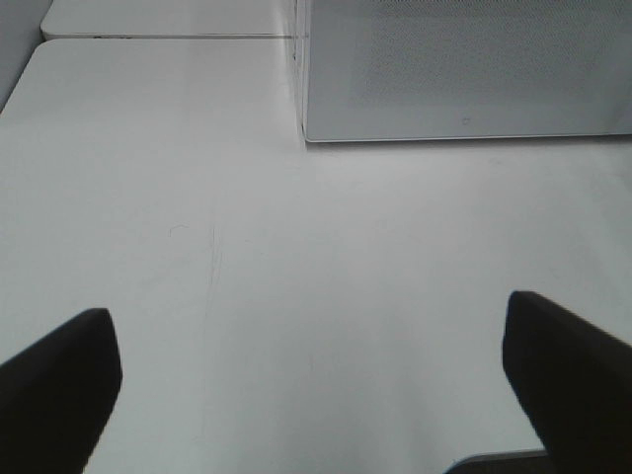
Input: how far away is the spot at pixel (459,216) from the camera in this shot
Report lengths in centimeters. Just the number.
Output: 47.5
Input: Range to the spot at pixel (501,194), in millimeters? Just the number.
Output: 496
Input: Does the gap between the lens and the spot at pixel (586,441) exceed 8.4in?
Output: No.
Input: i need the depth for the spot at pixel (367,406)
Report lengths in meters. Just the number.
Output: 0.355
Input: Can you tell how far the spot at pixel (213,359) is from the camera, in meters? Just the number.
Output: 0.374
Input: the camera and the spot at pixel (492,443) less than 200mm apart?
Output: No.
